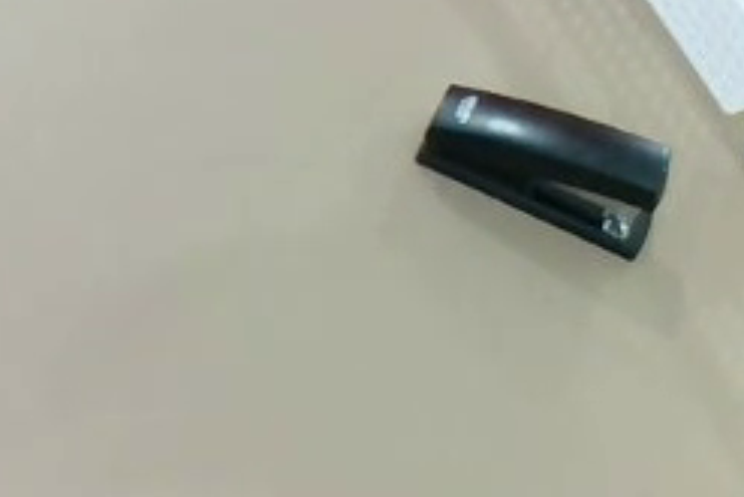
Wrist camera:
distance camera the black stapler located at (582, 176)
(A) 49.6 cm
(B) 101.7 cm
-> A
